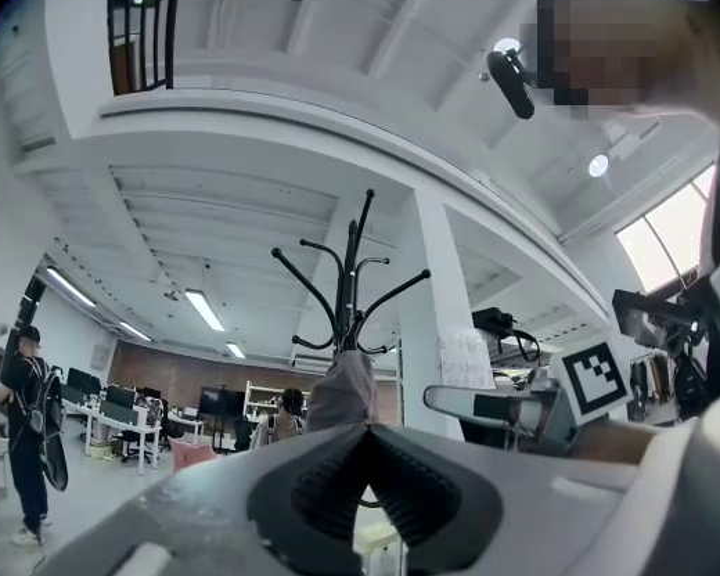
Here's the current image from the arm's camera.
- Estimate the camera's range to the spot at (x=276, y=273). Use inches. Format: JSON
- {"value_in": 85.7}
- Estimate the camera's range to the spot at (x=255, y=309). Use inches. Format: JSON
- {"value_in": 111.7}
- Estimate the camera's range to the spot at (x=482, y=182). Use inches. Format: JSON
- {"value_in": 132.5}
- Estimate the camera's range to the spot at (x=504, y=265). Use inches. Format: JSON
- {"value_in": 62.8}
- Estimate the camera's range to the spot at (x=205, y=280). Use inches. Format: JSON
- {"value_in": 88.1}
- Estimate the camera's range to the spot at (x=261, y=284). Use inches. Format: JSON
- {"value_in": 92.3}
